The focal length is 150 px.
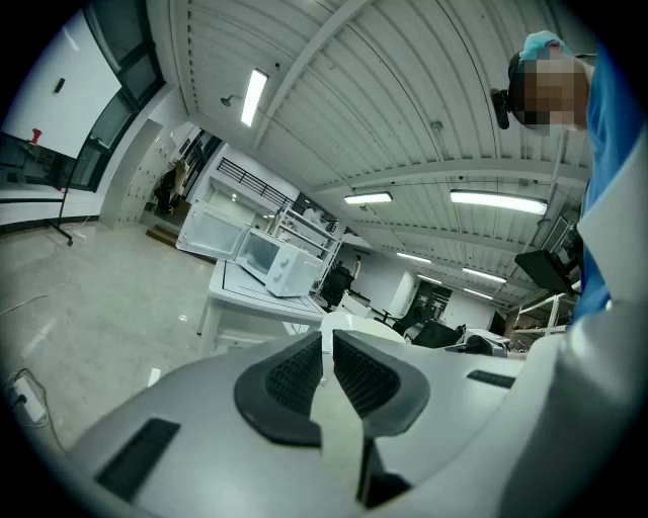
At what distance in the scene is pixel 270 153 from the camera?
10.614 feet

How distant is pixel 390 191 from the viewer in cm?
282.6

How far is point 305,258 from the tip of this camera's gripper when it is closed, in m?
0.65

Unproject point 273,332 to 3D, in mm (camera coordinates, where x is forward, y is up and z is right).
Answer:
(761, -405, -279)

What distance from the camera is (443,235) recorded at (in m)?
3.01

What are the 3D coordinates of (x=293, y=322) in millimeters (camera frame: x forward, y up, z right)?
(685, -306, -153)

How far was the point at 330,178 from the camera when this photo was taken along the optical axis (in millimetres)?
3418

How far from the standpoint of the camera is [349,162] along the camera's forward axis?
100.90 inches

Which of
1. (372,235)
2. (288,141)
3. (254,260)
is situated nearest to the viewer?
(254,260)

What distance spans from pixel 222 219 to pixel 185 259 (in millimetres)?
2450

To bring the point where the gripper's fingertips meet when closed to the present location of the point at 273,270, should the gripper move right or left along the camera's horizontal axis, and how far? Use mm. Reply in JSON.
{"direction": "left", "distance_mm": 256}

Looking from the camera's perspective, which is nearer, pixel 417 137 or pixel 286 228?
pixel 417 137

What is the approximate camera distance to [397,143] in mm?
1693

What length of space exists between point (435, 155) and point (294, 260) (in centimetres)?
225.7

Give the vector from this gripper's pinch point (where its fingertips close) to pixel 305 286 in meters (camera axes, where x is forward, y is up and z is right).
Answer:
(0.764, -0.116, -0.125)

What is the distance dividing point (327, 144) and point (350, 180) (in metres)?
0.90

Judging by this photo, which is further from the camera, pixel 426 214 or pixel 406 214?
pixel 406 214

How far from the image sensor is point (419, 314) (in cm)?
271.6

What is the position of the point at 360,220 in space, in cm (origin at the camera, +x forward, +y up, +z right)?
(497.9, 126.3, 118.3)

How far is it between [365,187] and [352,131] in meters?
1.37

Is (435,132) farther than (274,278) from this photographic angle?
Yes

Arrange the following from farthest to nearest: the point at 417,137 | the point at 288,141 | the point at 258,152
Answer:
1. the point at 258,152
2. the point at 288,141
3. the point at 417,137

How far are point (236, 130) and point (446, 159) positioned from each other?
4.16 metres

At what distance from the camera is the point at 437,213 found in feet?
8.74

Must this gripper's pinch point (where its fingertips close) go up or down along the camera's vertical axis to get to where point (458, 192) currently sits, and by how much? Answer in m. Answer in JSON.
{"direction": "up", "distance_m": 0.865}

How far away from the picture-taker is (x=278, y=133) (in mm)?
2430

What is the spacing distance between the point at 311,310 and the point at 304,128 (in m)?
2.83
